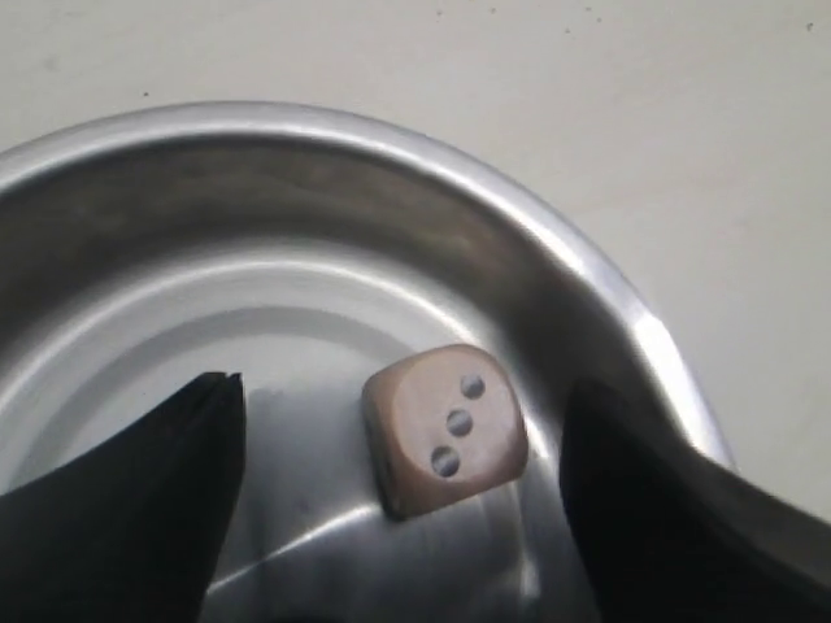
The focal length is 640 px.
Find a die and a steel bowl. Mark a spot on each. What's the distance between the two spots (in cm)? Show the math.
Die: pixel (443, 415), depth ≈ 12.8 cm
Steel bowl: pixel (295, 247), depth ≈ 16.5 cm
Difference across the image ≈ 5.1 cm
Depth difference = 16.5 - 12.8 = 3.7 cm
Straight-line distance = sqrt(difference across the image^2 + depth difference^2) = sqrt(5.1^2 + 3.7^2) = 6.3 cm
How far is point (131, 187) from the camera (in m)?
0.142
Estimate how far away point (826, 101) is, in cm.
21.0
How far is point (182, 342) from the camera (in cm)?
16.1
